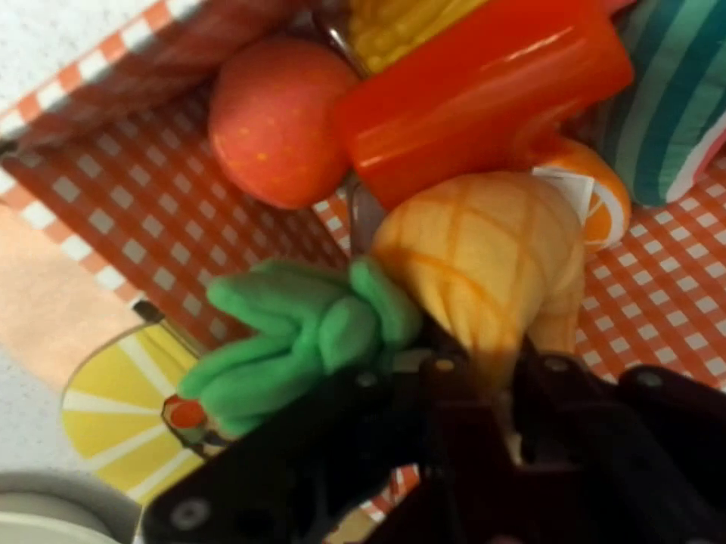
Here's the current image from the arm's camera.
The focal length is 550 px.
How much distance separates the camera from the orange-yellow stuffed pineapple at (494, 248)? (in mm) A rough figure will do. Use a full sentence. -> The estimated depth of the orange-yellow stuffed pineapple at (494, 248) from the camera is 136 mm.
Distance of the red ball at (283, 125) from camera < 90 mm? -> no
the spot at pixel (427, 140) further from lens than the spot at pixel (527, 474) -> yes
